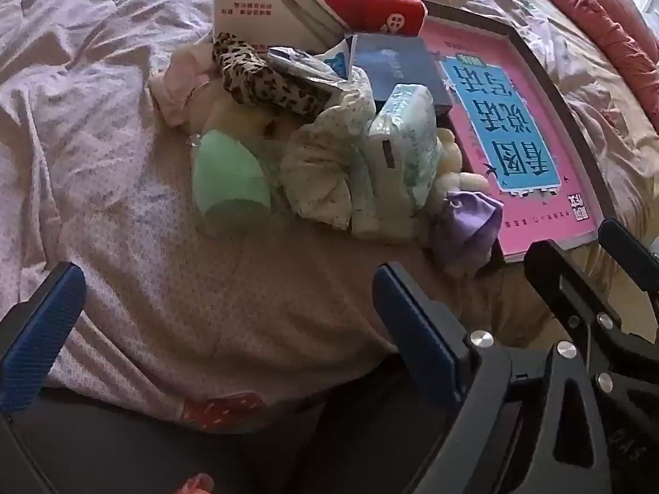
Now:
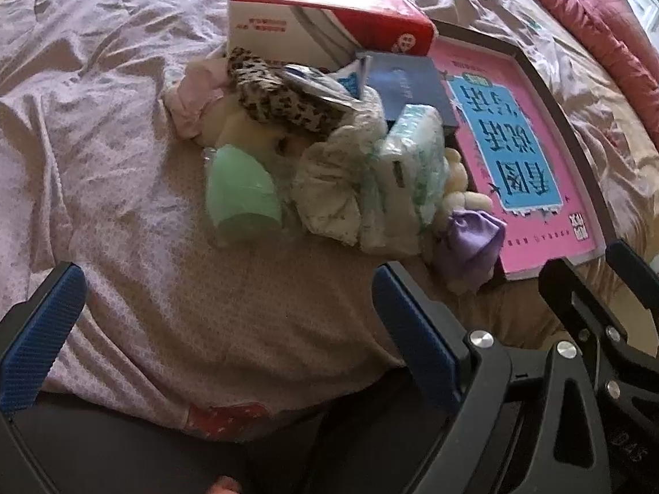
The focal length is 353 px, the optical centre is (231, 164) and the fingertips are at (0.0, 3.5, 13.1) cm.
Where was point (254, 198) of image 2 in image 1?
[241, 183]
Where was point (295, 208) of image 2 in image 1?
[283, 193]
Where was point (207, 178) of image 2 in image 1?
[193, 165]
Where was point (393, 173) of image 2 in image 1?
[383, 154]
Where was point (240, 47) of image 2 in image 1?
[226, 32]
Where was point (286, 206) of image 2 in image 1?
[274, 190]
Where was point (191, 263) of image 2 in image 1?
[180, 252]
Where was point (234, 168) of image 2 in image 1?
[221, 154]
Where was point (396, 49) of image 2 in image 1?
[385, 29]
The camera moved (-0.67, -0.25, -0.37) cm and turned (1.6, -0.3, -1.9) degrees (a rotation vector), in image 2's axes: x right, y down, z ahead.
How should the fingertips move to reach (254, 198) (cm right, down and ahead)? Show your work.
Match in image 1: (241, 183)
Lens distortion: small
Corrected for the turn = (241, 183) rotated by (-1.6, 0.3, 1.9) degrees = (242, 193)
Parallax in x = 242 - 254 = -12 px
Pixels from centre = 242 - 231 = 11 px
Depth = (focal length × move right - pixels from centre × move ahead) / parallax = (353 × (-0.67) - 11 × (-0.37)) / (-12) = (-236.51 - (-4.07)) / (-12) = -232.44 / (-12) = 19.4 cm
Right of the camera = (x - centre x) × depth / focal length = (254 - 231) × 19.4 / 353 = 1.3 cm
Down from the camera = (y - centre y) × depth / focal length = (198 - 164) × 19.4 / 353 = 1.9 cm
From the fingertips = (right, down, depth) - fingertips = (1.3, 1.9, 19.4) - (0.0, 3.5, 13.1) = (1.3, -1.6, 6.3) cm
Between the fingers? no
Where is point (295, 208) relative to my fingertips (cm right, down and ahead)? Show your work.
Match in image 1: (283, 193)
Lens distortion: small
Corrected for the turn = (283, 193) rotated by (-1.6, 0.3, 1.9) degrees = (284, 205)
Parallax in x = 284 - 295 = -11 px
Pixels from centre = 284 - 231 = 53 px
Depth = (focal length × move right - pixels from centre × move ahead) / parallax = (353 × (-0.67) - 53 × (-0.37)) / (-11) = (-236.51 - (-19.61)) / (-11) = -216.9 / (-11) = 19.7 cm
Right of the camera = (x - centre x) × depth / focal length = (295 - 231) × 19.7 / 353 = 3.6 cm
Down from the camera = (y - centre y) × depth / focal length = (208 - 164) × 19.7 / 353 = 2.5 cm
From the fingertips = (right, down, depth) - fingertips = (3.6, 2.5, 19.7) - (0.0, 3.5, 13.1) = (3.6, -1.0, 6.6) cm
Between the fingers? no
